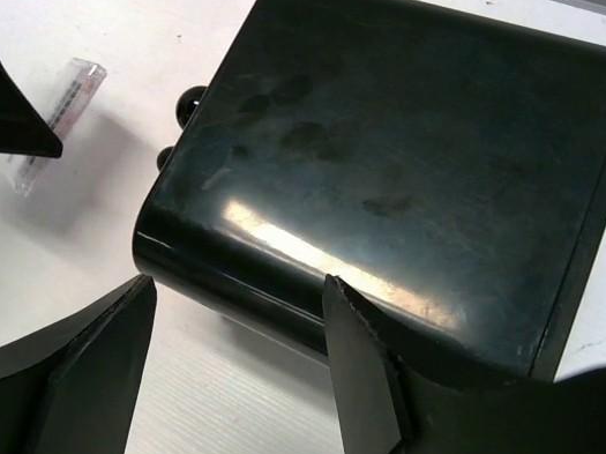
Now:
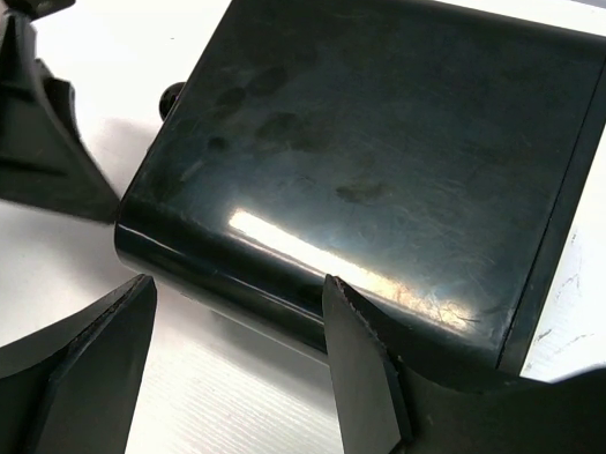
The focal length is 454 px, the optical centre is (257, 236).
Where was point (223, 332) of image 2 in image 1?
[230, 335]
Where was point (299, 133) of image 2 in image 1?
[325, 143]
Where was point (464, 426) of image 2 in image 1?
on the gripper
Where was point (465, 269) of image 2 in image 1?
[494, 286]
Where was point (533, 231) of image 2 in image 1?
[562, 249]
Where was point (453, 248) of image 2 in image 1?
[481, 265]
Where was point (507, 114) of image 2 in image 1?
[536, 130]
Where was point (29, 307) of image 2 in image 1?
[32, 308]
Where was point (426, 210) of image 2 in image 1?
[454, 226]
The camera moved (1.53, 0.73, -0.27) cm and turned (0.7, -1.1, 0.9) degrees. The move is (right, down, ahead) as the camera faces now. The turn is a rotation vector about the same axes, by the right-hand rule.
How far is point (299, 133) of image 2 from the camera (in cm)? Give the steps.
In image 1: (325, 143)
Lens distortion: small
With the camera's turn undone = (325, 143) rotated by (-0.7, 1.1, -0.9) degrees = (332, 147)
Disparity in x = 332 − 299 = 33 px
Pixels from centre = 332 − 257 = 75 px
Depth = (focal length × move right − pixels from centre × move ahead) ÷ disparity = (454 × 1.53 − 75 × (-0.27)) ÷ 33 = (694.62 − (-20.25)) ÷ 33 = 714.87 ÷ 33 = 21.7 cm
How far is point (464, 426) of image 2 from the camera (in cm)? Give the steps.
In image 1: it moves with the camera, so can't triangulate
Depth by eye ≈ 5.1 cm
